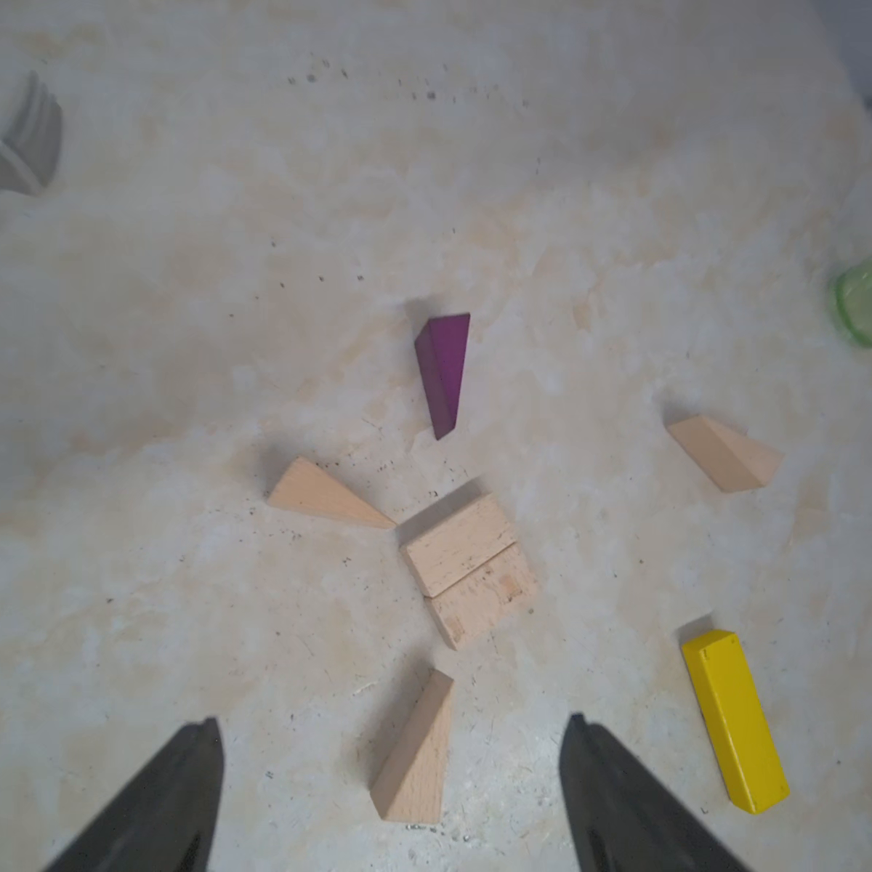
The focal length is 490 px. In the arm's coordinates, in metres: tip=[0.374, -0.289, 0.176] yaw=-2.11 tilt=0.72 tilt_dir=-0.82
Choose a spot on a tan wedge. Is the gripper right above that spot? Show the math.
Tan wedge: pixel (414, 747)
Going straight down, the gripper lands at: (297, 632)
Error right in the picture ≈ 0.053 m
Error up in the picture ≈ -0.046 m
Picture right, in the arm's axes = (cos(yaw), sin(yaw)) = (cos(-2.11), sin(-2.11)) = (-0.513, -0.858)
Picture up, in the arm's axes = (-sin(yaw), cos(yaw)) = (0.858, -0.513)
Move = error right * picture right + error up * picture up = 0.053 * (-0.513, -0.858) + (-0.046) * (0.858, -0.513) = (-0.067, -0.022) m
Target = tip + move = (0.374, -0.289) + (-0.067, -0.022) = (0.307, -0.311) m
Distance to move = sqrt((-0.067)^2 + (-0.022)^2) = 0.071 m
Lined up (within 0.02 m)? 0.071 >= 0.02, so no
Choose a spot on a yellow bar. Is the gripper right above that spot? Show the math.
Yellow bar: pixel (736, 718)
Going straight down, the gripper lands at: (297, 632)
Error right in the picture ≈ 0.248 m
Error up in the picture ≈ -0.048 m
Picture right, in the arm's axes = (cos(yaw), sin(yaw)) = (cos(-2.11), sin(-2.11)) = (-0.513, -0.858)
Picture up, in the arm's axes = (-sin(yaw), cos(yaw)) = (0.858, -0.513)
Move = error right * picture right + error up * picture up = 0.248 * (-0.513, -0.858) + (-0.048) * (0.858, -0.513) = (-0.168, -0.188) m
Target = tip + move = (0.374, -0.289) + (-0.168, -0.188) = (0.206, -0.477) m
Distance to move = sqrt((-0.168)^2 + (-0.188)^2) = 0.252 m
Lined up (within 0.02 m)? 0.252 >= 0.02, so no
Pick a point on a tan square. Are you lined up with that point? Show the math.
Tan square: pixel (467, 569)
Going straight down, the gripper lands at: (297, 632)
Error right in the picture ≈ 0.085 m
Error up in the picture ≈ 0.030 m
Picture right, in the arm's axes = (cos(yaw), sin(yaw)) = (cos(-2.11), sin(-2.11)) = (-0.513, -0.858)
Picture up, in the arm's axes = (-sin(yaw), cos(yaw)) = (0.858, -0.513)
Move = error right * picture right + error up * picture up = 0.085 * (-0.513, -0.858) + 0.030 * (0.858, -0.513) = (-0.018, -0.088) m
Target = tip + move = (0.374, -0.289) + (-0.018, -0.088) = (0.356, -0.377) m
Distance to move = sqrt((-0.018)^2 + (-0.088)^2) = 0.090 m
Lined up (within 0.02 m)? 0.090 >= 0.02, so no
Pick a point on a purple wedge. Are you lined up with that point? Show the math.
Purple wedge: pixel (445, 369)
Going straight down, the gripper lands at: (297, 632)
Error right in the picture ≈ 0.070 m
Error up in the picture ≈ 0.126 m
Picture right, in the arm's axes = (cos(yaw), sin(yaw)) = (cos(-2.11), sin(-2.11)) = (-0.513, -0.858)
Picture up, in the arm's axes = (-sin(yaw), cos(yaw)) = (0.858, -0.513)
Move = error right * picture right + error up * picture up = 0.070 * (-0.513, -0.858) + 0.126 * (0.858, -0.513) = (0.072, -0.125) m
Target = tip + move = (0.374, -0.289) + (0.072, -0.125) = (0.446, -0.414) m
Distance to move = sqrt(0.072^2 + (-0.125)^2) = 0.144 m
Lined up (within 0.02 m)? 0.144 >= 0.02, so no
